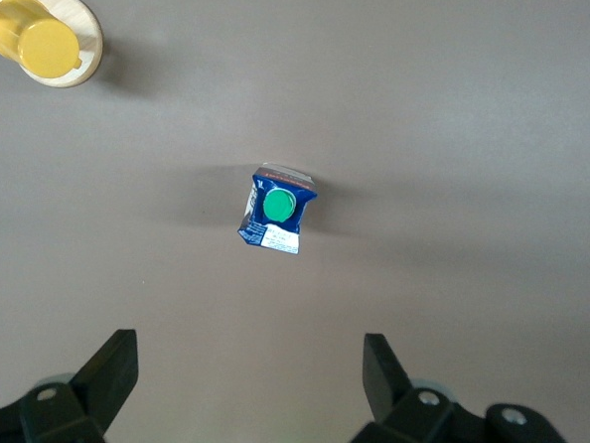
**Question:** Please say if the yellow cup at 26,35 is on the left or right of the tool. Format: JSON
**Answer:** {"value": "left"}

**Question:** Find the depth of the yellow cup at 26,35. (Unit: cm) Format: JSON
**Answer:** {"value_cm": 40.7}

